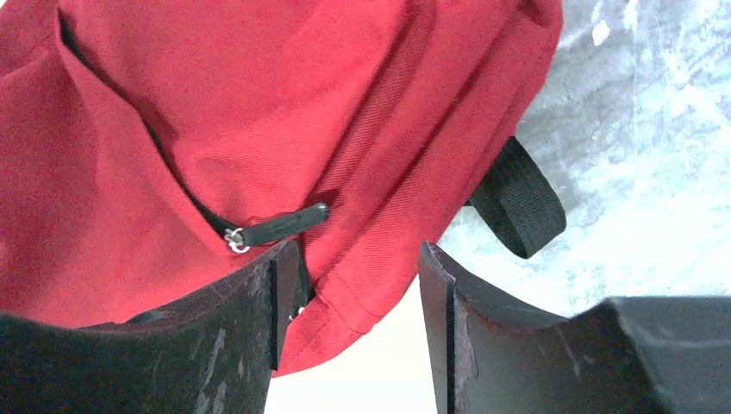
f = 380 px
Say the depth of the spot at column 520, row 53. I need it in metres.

0.147 m

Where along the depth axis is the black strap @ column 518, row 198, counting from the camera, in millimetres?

185 mm

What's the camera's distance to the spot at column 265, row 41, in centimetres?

18.7 cm

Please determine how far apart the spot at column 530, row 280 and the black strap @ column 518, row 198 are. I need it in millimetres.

61 mm

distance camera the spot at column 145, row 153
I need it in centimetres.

20.9 cm

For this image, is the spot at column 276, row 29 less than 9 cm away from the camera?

no

